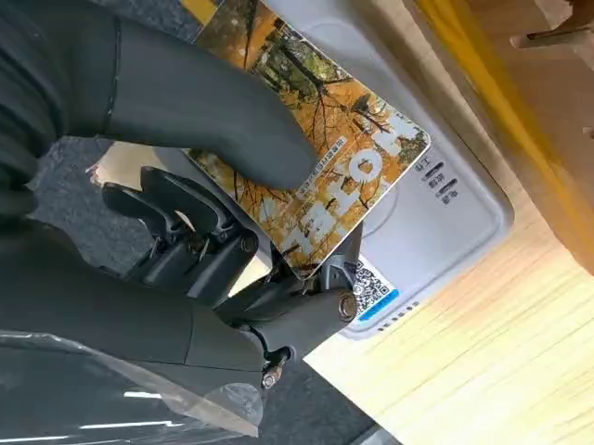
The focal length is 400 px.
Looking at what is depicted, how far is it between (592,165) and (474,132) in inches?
2.89

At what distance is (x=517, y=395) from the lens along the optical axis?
19.4cm

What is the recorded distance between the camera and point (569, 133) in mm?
81

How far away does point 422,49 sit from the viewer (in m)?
0.142

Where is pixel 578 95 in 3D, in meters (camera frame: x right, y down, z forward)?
(0.049, -0.022, 0.067)

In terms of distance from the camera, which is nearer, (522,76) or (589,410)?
(522,76)

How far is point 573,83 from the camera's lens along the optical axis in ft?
0.219

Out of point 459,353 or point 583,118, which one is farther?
point 459,353

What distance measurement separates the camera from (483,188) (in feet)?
0.458

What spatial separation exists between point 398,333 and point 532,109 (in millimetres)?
121

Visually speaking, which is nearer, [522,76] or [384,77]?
[522,76]

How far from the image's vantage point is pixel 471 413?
0.654 ft

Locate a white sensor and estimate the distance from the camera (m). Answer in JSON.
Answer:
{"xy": [453, 213], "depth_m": 0.145}

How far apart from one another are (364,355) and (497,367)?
6.5 centimetres

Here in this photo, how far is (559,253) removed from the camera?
0.166m

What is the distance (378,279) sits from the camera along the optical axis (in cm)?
15.9

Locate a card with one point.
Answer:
[315, 176]

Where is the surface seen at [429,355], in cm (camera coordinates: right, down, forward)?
(6.3, 6.3, 18.8)

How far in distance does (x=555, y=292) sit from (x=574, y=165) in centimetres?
10.6
